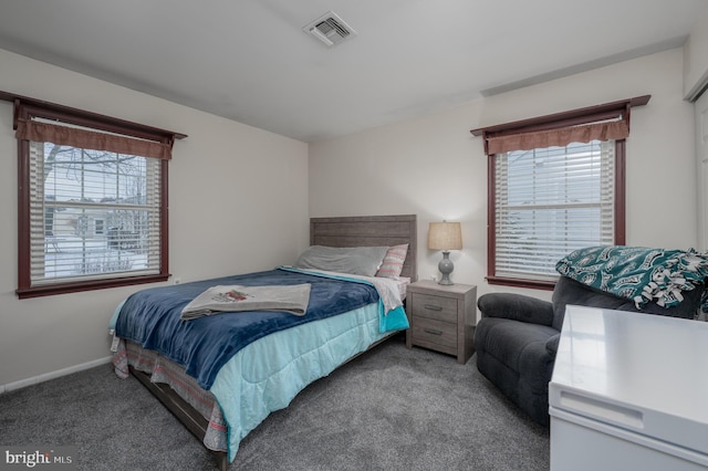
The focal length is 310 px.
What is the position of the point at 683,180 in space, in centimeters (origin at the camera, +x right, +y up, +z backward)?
(240, 40, -223)

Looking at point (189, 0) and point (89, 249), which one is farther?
point (89, 249)

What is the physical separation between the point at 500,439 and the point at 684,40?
295cm

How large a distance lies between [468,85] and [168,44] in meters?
2.44

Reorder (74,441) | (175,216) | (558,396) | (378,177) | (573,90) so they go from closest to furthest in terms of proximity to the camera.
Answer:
(558,396) < (74,441) < (573,90) < (175,216) < (378,177)

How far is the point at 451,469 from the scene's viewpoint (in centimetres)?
151

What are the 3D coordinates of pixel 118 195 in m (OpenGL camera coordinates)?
(-2.15, 0.37, -2.80)

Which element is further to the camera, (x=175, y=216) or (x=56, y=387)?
(x=175, y=216)

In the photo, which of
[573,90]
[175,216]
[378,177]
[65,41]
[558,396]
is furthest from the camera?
[378,177]

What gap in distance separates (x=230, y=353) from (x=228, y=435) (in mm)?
385

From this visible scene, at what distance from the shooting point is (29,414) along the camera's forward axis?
1.97m

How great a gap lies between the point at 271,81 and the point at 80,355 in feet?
9.40

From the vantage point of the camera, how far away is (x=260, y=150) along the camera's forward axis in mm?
3947

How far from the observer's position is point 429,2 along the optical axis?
1772 millimetres

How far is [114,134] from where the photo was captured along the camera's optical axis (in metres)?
2.73

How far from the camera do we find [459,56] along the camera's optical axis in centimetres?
233

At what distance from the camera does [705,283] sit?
1.58 metres

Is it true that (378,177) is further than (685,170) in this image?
Yes

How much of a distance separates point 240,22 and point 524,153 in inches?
101

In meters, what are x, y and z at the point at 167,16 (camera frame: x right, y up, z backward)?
(-1.15, 1.35, -1.88)

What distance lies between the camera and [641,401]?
58cm

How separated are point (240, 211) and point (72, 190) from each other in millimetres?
1524

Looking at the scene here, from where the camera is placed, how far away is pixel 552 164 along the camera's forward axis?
2.74 meters
